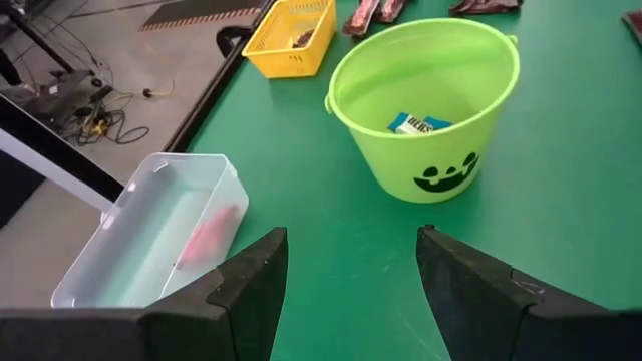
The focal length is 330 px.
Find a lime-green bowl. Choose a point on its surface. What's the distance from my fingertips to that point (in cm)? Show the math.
Where the fingertips would meet: pixel (353, 240), depth ≈ 11.0 cm
Lime-green bowl: pixel (426, 110), depth ≈ 36.2 cm
Ahead = object depth − fingertip depth = 36.2 − 11.0 = 25.2 cm
Right of the fingertips ≈ 10.5 cm
Down from the fingertips ≈ -10.0 cm
Total distance = √(ahead² + right² + down²) = √(25.2² + 10.5² + (-10.0)²) = 29.1 cm
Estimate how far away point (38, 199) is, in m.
2.058
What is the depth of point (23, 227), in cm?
193.8
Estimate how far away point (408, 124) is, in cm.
33.7
